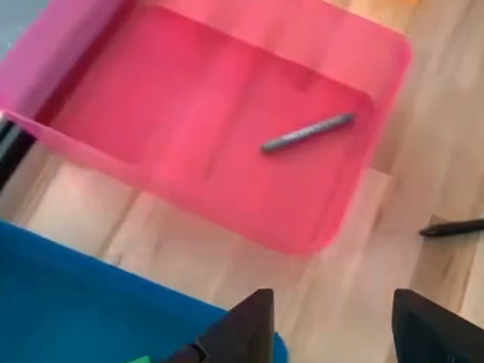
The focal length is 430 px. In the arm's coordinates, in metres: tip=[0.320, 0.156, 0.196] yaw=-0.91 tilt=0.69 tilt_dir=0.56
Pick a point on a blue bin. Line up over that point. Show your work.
Blue bin: at (15, 317)
Where the gripper would land: (293, 359)
Offset right in the image ≈ -0.196 m
Offset up in the image ≈ 0.027 m
Image right, in the arm's axes = (cos(yaw), sin(yaw)) = (cos(-0.91), sin(-0.91)) = (0.614, -0.790)
Image up, in the arm's axes = (-sin(yaw), cos(yaw)) = (0.790, 0.614)
Move = offset right · image right + offset up · image up = -0.196 · (0.614, -0.790) + 0.027 · (0.790, 0.614) = (-0.099, 0.171) m
New position = tip + move = (0.320, 0.156) + (-0.099, 0.171) = (0.221, 0.327) m
Length of the move = √((-0.099)² + 0.171²) = 0.198 m
Already lined up (within 0.02 m)? 0.198 ≥ 0.02, so no
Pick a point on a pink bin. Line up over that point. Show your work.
Pink bin: at (151, 84)
Where the gripper would land: (293, 359)
Offset right in the image ≈ -0.124 m
Offset up in the image ≈ 0.227 m
Image right, in the arm's axes = (cos(yaw), sin(yaw)) = (cos(-0.91), sin(-0.91)) = (0.614, -0.790)
Image up, in the arm's axes = (-sin(yaw), cos(yaw)) = (0.790, 0.614)
Move = offset right · image right + offset up · image up = -0.124 · (0.614, -0.790) + 0.227 · (0.790, 0.614) = (0.103, 0.237) m
New position = tip + move = (0.320, 0.156) + (0.103, 0.237) = (0.423, 0.393) m
Length of the move = √(0.103² + 0.237²) = 0.258 m
Already lined up (within 0.02 m)? 0.258 ≥ 0.02, so no
